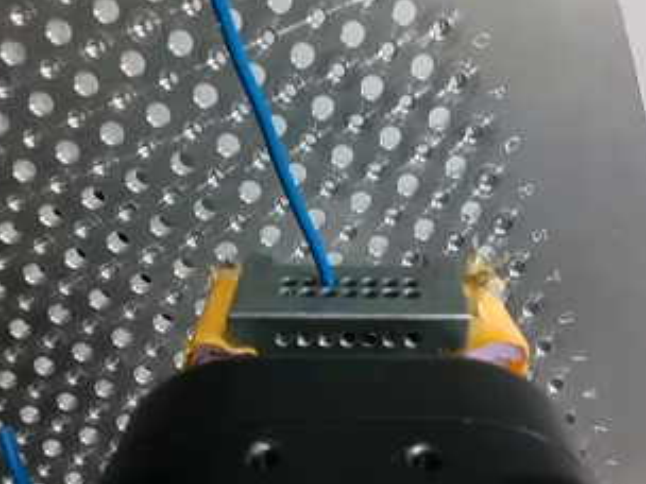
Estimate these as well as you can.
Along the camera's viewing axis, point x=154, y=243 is 268 mm out.
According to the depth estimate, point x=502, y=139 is 245 mm from the camera.
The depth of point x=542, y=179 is 250 mm.
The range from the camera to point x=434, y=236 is 261 mm.
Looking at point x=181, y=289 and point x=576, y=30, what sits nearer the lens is point x=576, y=30.
